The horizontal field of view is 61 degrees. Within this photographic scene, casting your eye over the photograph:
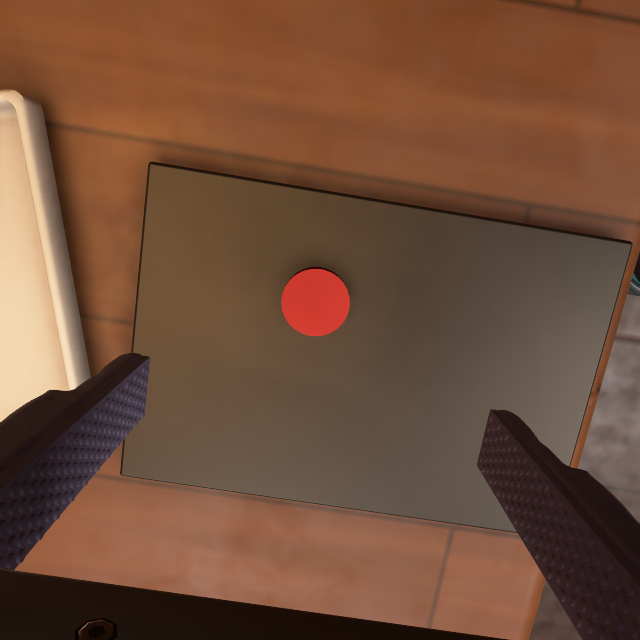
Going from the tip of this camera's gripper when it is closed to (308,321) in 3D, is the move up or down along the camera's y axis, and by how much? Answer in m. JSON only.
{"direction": "up", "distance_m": 0.034}

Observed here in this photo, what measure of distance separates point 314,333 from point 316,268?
1.36 inches

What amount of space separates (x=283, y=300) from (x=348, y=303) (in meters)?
0.034

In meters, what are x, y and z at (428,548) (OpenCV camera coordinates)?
(0.069, 0.145, 0.341)

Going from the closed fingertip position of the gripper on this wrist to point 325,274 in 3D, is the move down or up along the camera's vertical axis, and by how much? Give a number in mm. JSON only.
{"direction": "up", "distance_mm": 59}

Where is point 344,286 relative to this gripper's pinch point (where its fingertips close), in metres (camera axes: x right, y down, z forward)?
(0.014, -0.053, 0.076)

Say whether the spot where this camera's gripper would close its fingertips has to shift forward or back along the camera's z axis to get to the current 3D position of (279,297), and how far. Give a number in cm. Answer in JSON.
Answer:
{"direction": "forward", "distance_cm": 8.7}

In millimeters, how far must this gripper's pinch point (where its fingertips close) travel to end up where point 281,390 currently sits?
101

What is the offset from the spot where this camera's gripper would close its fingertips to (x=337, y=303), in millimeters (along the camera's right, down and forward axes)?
(10, -44, 78)

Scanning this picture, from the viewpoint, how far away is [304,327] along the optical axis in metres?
0.286

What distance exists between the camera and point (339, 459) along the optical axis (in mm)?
313

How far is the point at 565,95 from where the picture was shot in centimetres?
28.4

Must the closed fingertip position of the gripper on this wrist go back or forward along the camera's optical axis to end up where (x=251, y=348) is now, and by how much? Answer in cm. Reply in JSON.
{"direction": "forward", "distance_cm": 9.3}

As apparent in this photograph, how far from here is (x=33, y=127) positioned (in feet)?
0.888

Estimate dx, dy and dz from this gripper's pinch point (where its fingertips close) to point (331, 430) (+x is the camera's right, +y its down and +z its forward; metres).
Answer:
(0.008, 0.028, 0.104)

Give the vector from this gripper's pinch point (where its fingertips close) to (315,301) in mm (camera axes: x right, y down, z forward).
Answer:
(-1, -45, 78)

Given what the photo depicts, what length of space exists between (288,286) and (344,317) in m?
0.034

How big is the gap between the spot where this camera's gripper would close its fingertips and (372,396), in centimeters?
10.4

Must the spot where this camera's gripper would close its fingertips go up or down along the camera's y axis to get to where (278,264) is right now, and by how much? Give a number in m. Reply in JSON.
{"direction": "up", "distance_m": 0.065}

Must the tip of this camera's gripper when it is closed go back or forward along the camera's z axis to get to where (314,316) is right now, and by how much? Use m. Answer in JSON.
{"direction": "forward", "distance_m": 0.079}
